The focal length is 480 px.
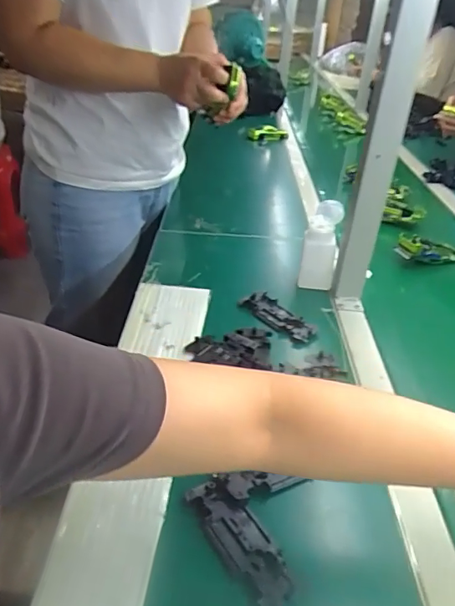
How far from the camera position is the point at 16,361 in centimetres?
23.8

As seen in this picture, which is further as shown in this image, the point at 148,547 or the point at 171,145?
the point at 171,145

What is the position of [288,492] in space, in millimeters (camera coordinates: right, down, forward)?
(58, 179, 456)

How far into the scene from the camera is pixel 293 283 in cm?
77.5

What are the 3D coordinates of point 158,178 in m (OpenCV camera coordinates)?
(-0.136, -0.246, 0.956)

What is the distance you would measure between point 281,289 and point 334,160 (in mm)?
1029

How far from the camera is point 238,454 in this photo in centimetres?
33.9

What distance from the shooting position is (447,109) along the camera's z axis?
1391 millimetres

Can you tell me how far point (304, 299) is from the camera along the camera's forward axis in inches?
29.36

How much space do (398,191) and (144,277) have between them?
2.185ft

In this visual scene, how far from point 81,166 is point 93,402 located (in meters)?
0.69

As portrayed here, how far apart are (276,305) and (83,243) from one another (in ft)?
1.42

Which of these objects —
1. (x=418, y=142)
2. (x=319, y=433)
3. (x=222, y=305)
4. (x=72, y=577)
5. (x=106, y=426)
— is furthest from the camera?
(x=418, y=142)

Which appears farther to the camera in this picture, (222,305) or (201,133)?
(201,133)

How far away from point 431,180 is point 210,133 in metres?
0.81

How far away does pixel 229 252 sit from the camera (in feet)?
2.81

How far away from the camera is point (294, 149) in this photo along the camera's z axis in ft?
5.20

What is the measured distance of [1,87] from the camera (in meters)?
2.31

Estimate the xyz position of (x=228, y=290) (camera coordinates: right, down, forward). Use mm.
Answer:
(2, -19, 736)

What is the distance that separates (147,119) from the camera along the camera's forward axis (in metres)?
0.88

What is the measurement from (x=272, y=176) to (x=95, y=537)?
52.40 inches

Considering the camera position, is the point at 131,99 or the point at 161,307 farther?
the point at 131,99

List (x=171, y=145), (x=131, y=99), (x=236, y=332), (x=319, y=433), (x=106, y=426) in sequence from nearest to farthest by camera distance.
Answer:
(x=106, y=426) → (x=319, y=433) → (x=236, y=332) → (x=131, y=99) → (x=171, y=145)
